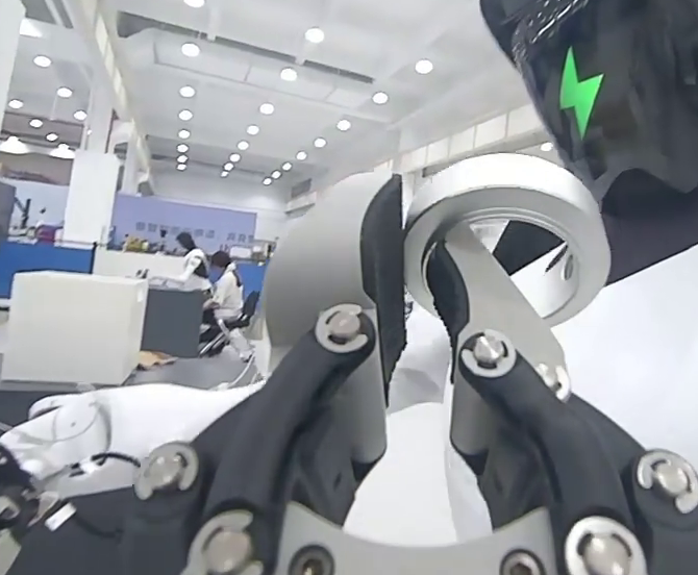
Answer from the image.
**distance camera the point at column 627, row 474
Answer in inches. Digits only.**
2.9

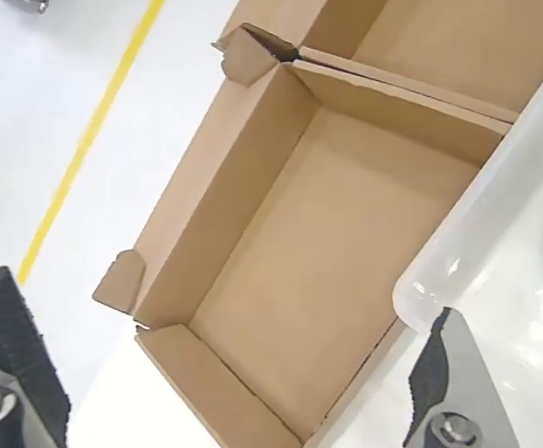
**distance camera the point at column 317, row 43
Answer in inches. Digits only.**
17.1

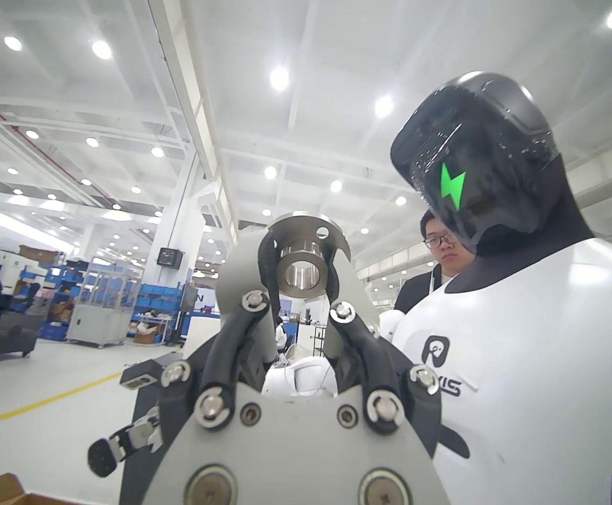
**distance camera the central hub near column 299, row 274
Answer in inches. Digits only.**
5.4

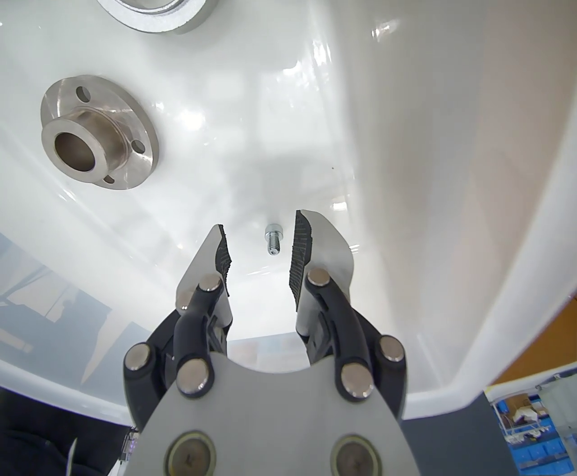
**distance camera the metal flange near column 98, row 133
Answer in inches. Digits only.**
3.6

